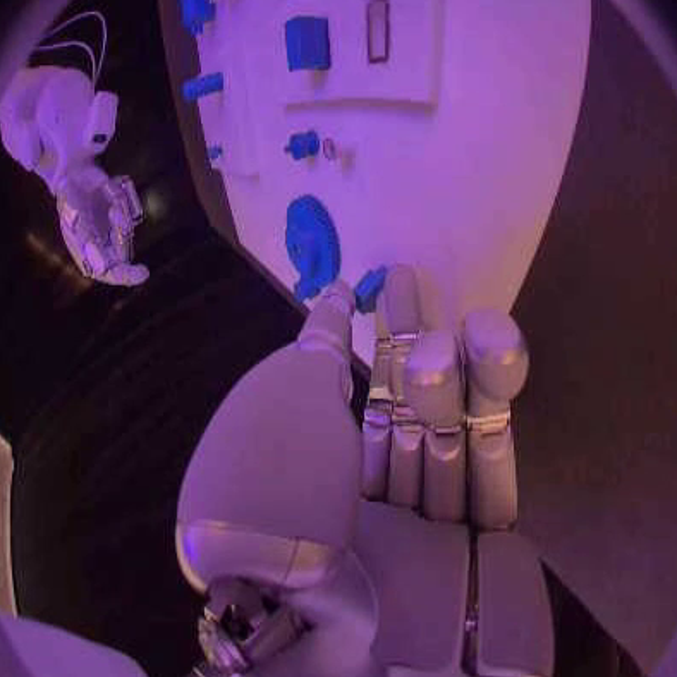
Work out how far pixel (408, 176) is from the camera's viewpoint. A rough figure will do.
approx. 9 cm
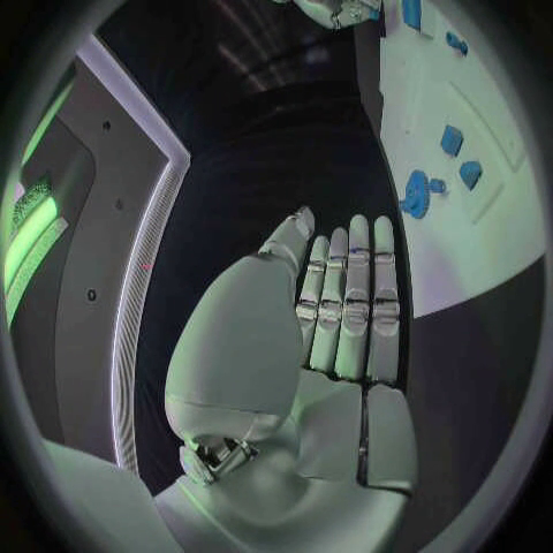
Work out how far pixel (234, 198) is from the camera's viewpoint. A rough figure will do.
approx. 100 cm
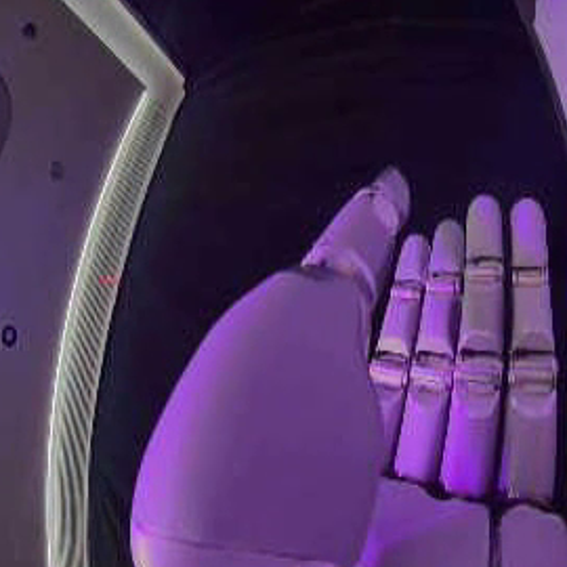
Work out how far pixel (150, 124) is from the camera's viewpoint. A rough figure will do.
approx. 164 cm
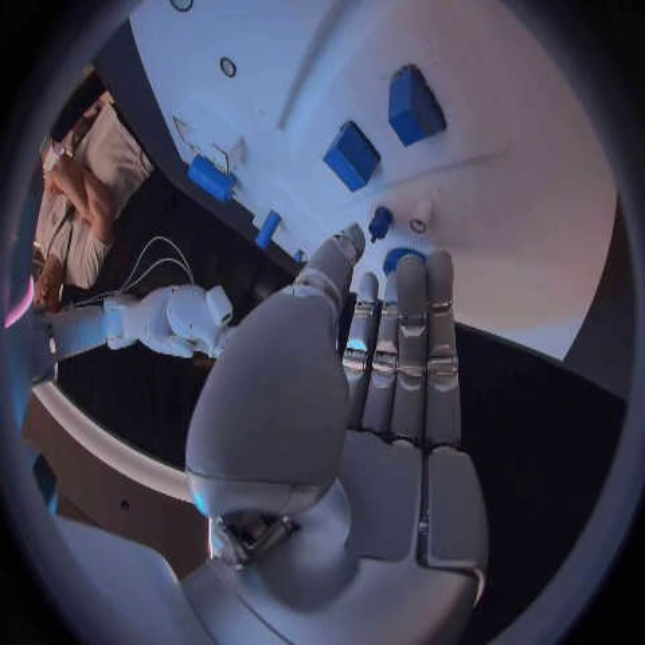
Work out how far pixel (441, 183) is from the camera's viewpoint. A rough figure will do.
approx. 6 cm
